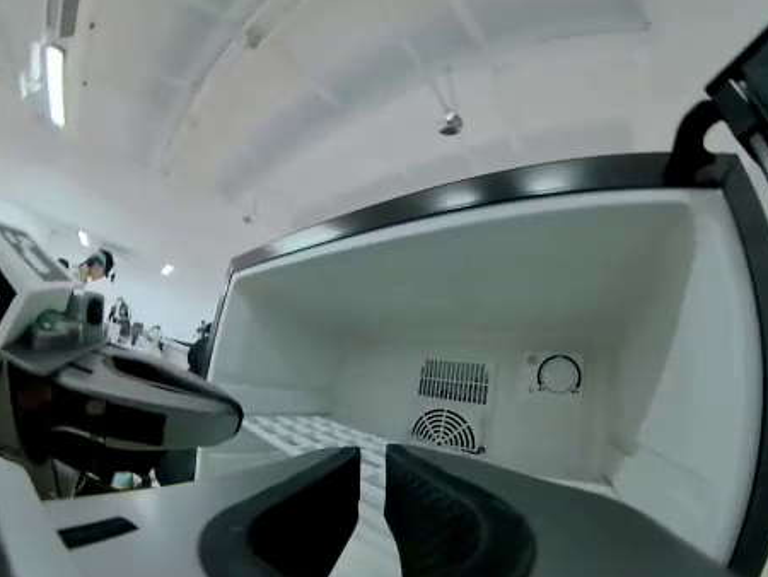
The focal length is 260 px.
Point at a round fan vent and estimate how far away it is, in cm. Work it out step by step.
Position in the image: (451, 429)
Edge pixels: (414, 420), (473, 434)
Size in pixels = √((473 - 414)² + (434 - 420)²) = 61 px
Physical size ≈ 7.3 cm
Distance = focal length × physical size / size in pixels = 260 × 7.3 / 61 = 31.1 cm
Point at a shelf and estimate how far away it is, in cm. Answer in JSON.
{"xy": [290, 432], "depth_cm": 25.7}
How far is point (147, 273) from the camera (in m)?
3.418
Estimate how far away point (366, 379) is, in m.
0.379
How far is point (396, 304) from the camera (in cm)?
25.1
